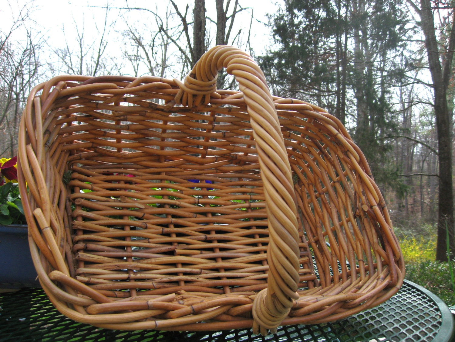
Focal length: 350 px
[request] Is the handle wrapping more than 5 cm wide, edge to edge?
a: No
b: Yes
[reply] a
